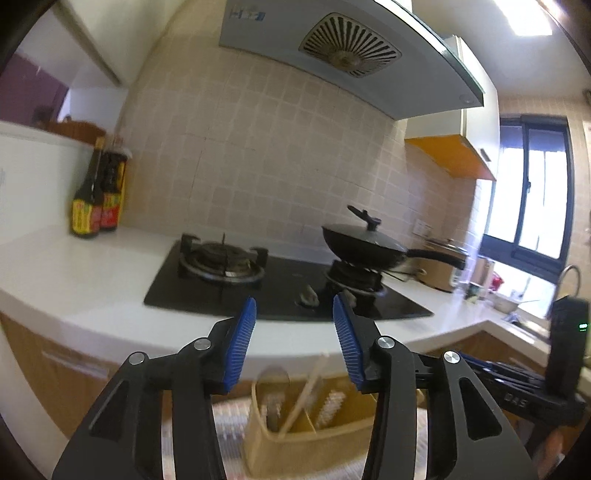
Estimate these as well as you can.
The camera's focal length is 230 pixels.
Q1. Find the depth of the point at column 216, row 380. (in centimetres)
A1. 6.3 centimetres

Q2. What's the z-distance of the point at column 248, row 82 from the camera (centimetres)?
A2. 68.4 centimetres

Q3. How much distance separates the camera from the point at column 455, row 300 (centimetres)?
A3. 82.8 centimetres

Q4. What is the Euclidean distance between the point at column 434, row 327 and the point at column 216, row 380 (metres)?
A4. 0.606 metres

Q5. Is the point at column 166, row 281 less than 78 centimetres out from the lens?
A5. Yes

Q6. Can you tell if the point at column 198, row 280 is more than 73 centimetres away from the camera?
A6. No

